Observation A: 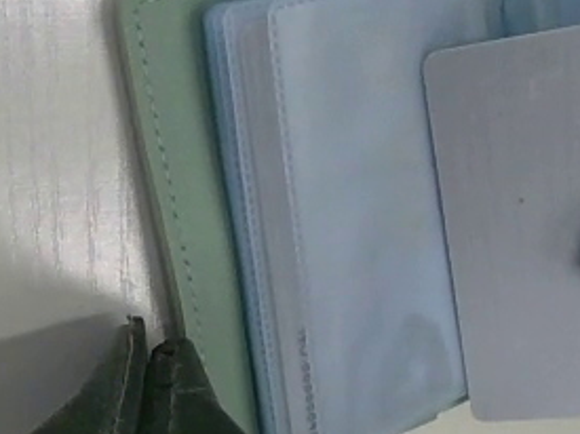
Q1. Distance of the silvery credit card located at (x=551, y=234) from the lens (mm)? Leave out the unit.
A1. 167

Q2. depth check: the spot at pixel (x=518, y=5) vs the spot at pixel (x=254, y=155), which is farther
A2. spot at pixel (x=518, y=5)

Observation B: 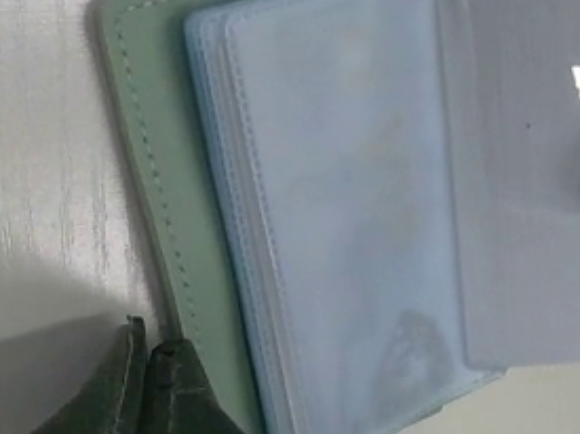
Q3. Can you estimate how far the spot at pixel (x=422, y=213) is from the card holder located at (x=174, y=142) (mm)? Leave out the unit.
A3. 54

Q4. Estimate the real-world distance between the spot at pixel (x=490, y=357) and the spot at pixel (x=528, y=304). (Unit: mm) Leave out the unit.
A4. 14

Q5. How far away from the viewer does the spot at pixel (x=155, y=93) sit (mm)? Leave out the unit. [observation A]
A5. 138

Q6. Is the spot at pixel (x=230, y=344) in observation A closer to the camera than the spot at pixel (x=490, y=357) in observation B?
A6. yes

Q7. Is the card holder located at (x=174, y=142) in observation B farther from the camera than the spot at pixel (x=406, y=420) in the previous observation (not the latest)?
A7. no

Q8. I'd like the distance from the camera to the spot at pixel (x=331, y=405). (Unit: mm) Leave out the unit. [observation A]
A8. 163

